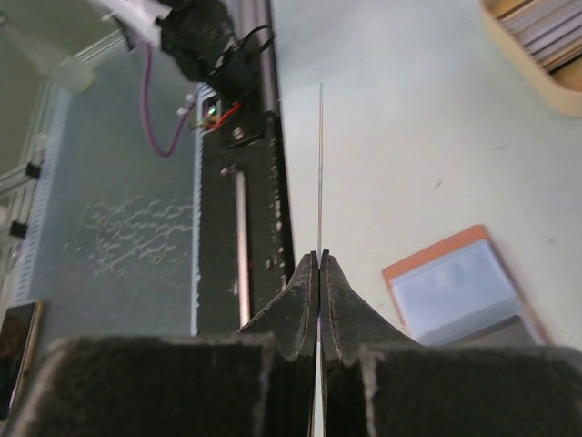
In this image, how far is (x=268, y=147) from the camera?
1.701ft

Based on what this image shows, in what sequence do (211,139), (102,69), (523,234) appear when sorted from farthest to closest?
1. (102,69)
2. (211,139)
3. (523,234)

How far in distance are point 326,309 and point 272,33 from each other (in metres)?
0.60

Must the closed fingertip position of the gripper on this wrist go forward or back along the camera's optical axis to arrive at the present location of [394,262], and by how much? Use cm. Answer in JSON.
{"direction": "forward", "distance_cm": 23.3}

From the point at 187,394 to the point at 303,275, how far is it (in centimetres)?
8.8

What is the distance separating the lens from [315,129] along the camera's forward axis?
1.631 ft

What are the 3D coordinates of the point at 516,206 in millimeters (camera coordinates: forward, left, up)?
(344, -208, 11)

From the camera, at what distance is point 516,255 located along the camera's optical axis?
32.9 centimetres

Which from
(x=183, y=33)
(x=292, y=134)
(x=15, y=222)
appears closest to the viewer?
(x=183, y=33)

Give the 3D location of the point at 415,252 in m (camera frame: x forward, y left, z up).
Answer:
(0.374, -0.121, -0.033)

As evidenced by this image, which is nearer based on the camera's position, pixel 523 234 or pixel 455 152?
pixel 523 234

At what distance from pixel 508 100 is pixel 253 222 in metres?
0.32

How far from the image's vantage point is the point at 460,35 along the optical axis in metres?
0.44

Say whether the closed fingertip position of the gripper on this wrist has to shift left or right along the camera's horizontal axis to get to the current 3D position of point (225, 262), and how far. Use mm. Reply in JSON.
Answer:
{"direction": "left", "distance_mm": 89}

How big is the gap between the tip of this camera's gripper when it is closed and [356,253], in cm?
26.4

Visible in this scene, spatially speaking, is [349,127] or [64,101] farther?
[64,101]

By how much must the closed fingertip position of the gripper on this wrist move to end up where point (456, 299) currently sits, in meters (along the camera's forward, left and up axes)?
(0.181, -0.134, -0.053)

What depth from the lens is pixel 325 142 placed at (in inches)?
18.94

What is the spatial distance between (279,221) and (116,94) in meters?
0.49

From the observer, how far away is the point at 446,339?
32.3cm

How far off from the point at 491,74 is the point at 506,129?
73 millimetres

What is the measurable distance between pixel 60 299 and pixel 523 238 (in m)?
0.62

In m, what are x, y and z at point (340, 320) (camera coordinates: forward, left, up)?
(0.085, -0.011, -0.022)

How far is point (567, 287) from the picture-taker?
301mm

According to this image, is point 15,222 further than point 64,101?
No

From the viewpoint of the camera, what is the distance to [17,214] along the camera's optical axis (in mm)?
763

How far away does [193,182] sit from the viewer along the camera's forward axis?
56.2cm
